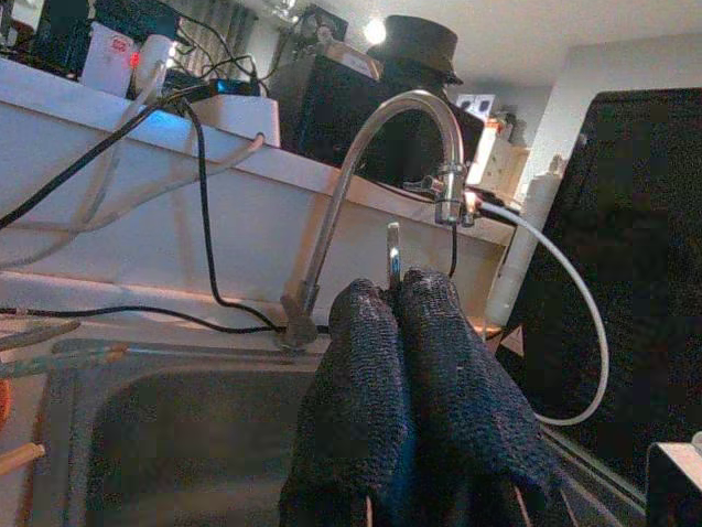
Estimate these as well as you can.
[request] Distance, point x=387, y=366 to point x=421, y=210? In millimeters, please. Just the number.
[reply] 563
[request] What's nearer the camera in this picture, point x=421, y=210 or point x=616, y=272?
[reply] point x=616, y=272
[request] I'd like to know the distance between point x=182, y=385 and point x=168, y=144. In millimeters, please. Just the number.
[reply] 237
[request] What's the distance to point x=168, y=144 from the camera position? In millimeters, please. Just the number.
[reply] 438
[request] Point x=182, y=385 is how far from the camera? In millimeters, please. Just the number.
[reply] 437
